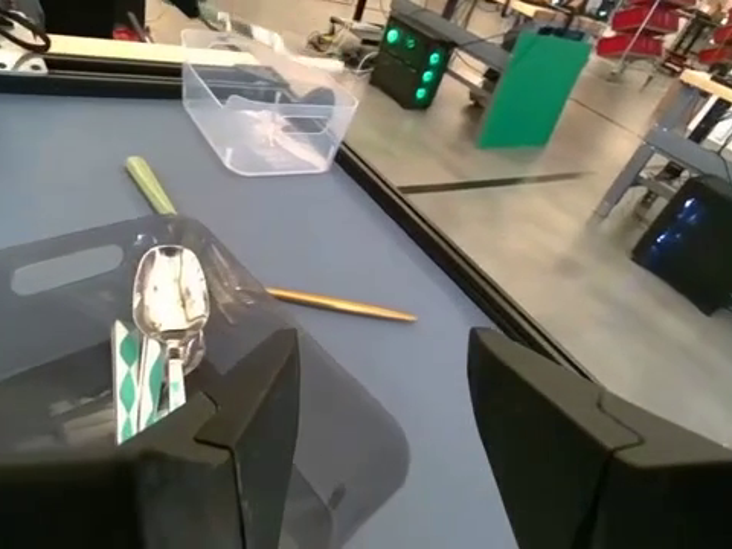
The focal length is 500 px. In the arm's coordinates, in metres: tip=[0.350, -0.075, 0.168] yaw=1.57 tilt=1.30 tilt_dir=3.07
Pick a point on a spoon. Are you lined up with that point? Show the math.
Spoon: pixel (171, 302)
Spot straight below the gripper: below the image
Error right in the image: about -0.071 m
Error up in the image: about 0.128 m
Image right, in the arm's axes = (cos(yaw), sin(yaw)) = (cos(1.57), sin(1.57)) = (0.001, 1.000)
Image up, in the arm's axes = (-sin(yaw), cos(yaw)) = (-1.000, 0.001)
Move = error right * image right + error up * image up = -0.071 * (0.001, 1.000) + 0.128 * (-1.000, 0.001) = (-0.128, -0.071) m
Goal = tip + move = (0.350, -0.075) + (-0.128, -0.071) = (0.222, -0.146) m
Distance to move = sqrt((-0.128)^2 + (-0.071)^2) = 0.146 m
Lined up (within 0.02 m)? 0.146 >= 0.02, so no
